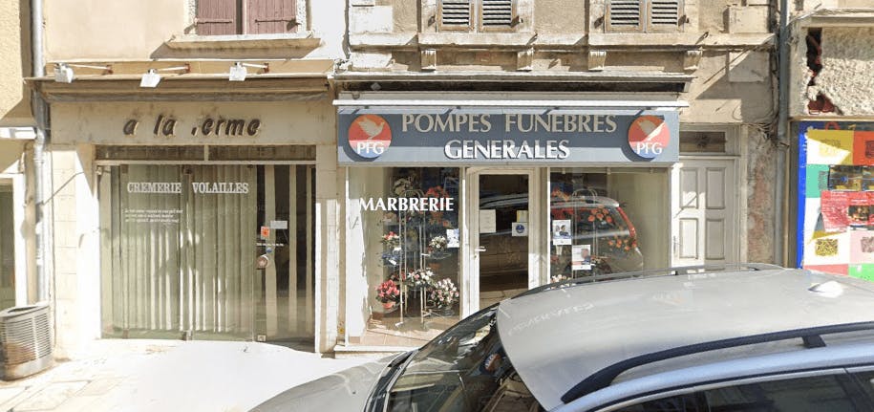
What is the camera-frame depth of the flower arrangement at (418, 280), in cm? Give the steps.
Opposite edges: (405, 279), (434, 275)
Real span across the line of sight ≈ 38.3 cm
Span in the image = √((434 - 405)² + (279 - 275)²) = 29 px
Focal length ≈ 520 px
Distance from the camera = focal length · real span / span in the image = 520 · 38.3 / 29 = 686.8 cm
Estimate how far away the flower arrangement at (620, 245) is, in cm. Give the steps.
Opposite edges: (607, 244), (637, 244)
Real span across the line of sight ≈ 38.7 cm
Span in the image = 637 - 607 = 30 px
Distance from the camera = focal length · real span / span in the image = 520 · 38.7 / 30 = 670.8 cm
